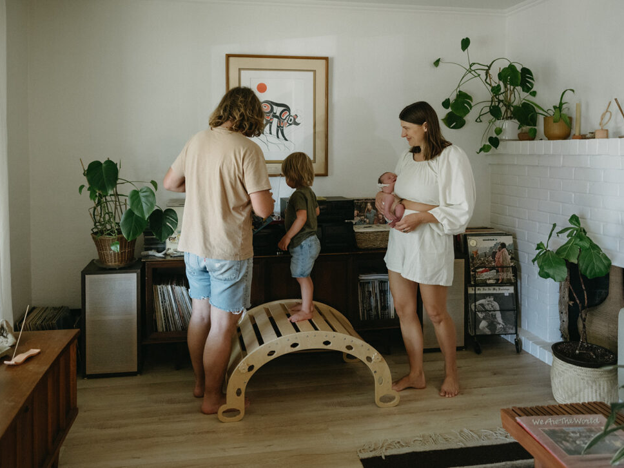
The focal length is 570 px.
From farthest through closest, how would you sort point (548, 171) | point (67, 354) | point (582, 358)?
point (548, 171)
point (582, 358)
point (67, 354)

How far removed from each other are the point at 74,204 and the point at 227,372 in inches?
62.9

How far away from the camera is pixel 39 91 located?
142 inches

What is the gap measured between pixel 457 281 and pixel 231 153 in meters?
1.89

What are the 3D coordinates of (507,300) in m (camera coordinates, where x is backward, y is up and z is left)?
(-3.83, -0.45, -1.32)

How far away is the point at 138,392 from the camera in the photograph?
3.16 meters

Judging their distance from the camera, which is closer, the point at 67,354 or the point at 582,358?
the point at 67,354

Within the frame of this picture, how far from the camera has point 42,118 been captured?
3.63 m

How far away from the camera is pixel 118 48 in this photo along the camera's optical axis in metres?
3.67

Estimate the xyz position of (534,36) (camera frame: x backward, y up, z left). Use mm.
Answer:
(-3849, 1334, -1503)

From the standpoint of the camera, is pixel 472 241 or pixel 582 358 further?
pixel 472 241

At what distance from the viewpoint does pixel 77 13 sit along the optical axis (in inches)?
142

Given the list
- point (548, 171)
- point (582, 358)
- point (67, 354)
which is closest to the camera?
point (67, 354)

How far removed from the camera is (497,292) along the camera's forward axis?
3837 mm

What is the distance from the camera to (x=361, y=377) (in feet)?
11.2

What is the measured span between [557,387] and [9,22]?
12.1 feet

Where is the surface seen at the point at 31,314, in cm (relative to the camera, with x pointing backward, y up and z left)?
(-353, -50, 176)

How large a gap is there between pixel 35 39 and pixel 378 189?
2.46 m

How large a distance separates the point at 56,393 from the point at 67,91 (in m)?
2.14

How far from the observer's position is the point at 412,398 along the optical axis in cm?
310

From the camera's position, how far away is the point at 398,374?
3.43 meters

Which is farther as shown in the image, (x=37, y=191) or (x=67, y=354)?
(x=37, y=191)

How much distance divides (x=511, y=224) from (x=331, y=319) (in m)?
1.64
